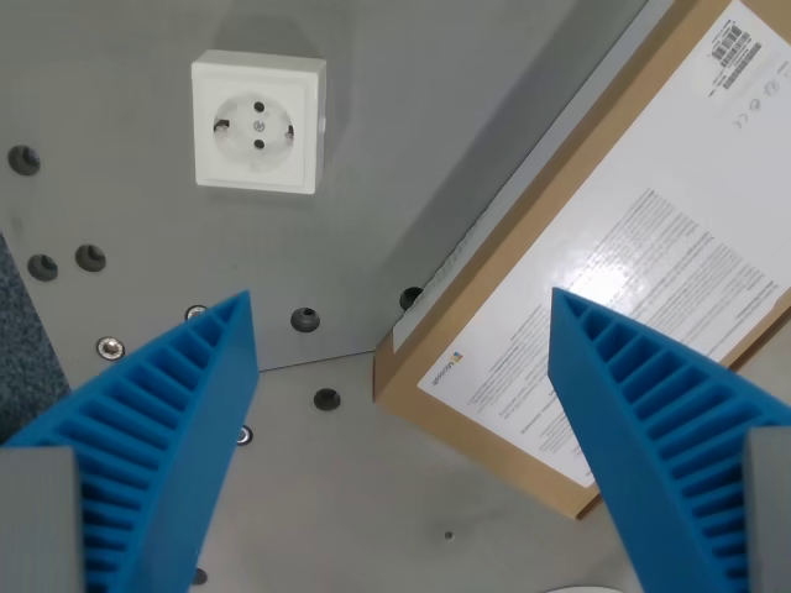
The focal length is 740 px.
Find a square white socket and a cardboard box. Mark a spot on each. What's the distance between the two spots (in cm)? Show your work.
Square white socket: at (256, 101), depth ≈ 38.5 cm
Cardboard box: at (655, 215), depth ≈ 38.4 cm
Difference across the image ≈ 21.3 cm
Depth difference = 38.5 - 38.4 = 0.1 cm
Total distance = √(difference across the image² + depth difference²) = √(21.3² + 0.1²) = 21.3 cm
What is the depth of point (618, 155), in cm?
37.1
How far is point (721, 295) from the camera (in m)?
0.404
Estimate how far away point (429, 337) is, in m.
0.414
